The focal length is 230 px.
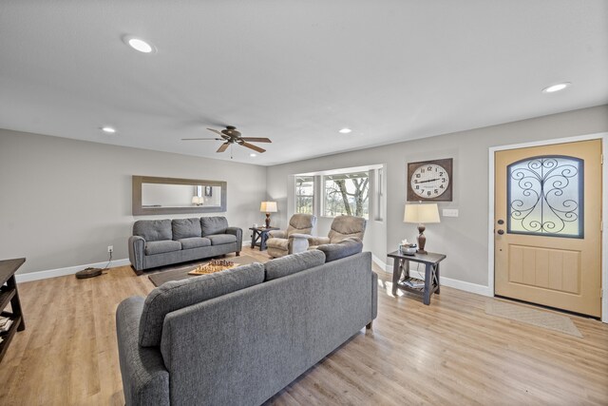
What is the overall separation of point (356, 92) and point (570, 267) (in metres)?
3.17

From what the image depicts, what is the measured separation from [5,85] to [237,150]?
3.10 m

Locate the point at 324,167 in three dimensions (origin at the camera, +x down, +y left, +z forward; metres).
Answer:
(-0.82, -0.47, 5.43)

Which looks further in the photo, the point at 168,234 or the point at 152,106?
the point at 168,234

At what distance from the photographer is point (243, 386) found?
4.27 ft

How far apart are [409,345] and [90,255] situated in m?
5.32

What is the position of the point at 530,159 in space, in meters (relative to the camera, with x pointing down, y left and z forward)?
(-0.55, -2.83, 2.93)

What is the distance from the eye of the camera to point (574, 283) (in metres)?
2.67

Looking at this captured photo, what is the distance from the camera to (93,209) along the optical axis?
4293 mm

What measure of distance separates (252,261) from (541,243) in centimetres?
450

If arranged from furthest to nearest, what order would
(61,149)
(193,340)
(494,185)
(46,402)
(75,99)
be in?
(61,149) → (494,185) → (75,99) → (46,402) → (193,340)

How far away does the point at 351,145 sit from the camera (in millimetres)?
4438

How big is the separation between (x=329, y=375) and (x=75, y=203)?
16.4 feet

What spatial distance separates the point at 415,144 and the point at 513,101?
149cm

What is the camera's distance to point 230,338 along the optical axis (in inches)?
49.0

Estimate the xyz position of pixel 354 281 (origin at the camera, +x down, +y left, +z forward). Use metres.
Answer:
(0.72, -0.47, 2.15)

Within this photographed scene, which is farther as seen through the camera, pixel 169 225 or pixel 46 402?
pixel 169 225

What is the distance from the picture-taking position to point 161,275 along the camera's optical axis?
12.8ft

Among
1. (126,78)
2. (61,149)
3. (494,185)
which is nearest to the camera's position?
(126,78)

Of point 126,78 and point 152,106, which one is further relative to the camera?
point 152,106

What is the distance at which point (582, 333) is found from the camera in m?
2.33

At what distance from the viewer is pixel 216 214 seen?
19.9 ft

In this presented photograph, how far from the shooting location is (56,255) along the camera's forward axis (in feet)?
12.9
